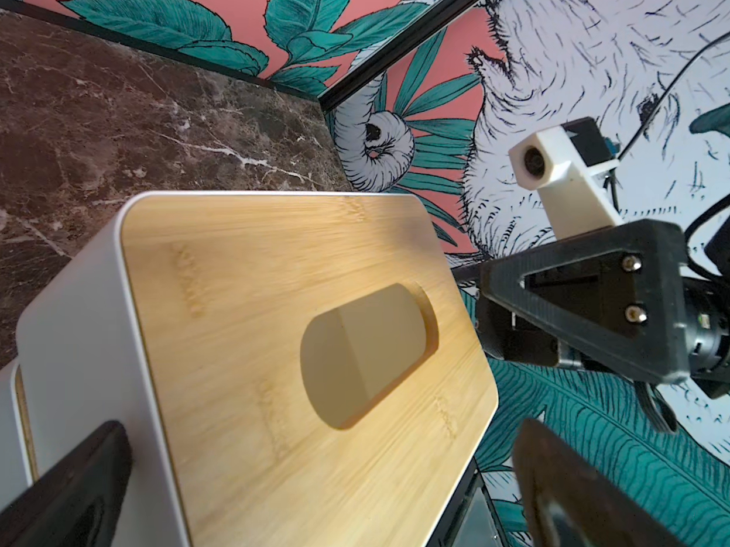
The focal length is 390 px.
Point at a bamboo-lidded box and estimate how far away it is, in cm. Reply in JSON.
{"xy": [259, 325], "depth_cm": 12.1}
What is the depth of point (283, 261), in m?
0.141
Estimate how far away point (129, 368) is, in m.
0.095
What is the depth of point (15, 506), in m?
0.068
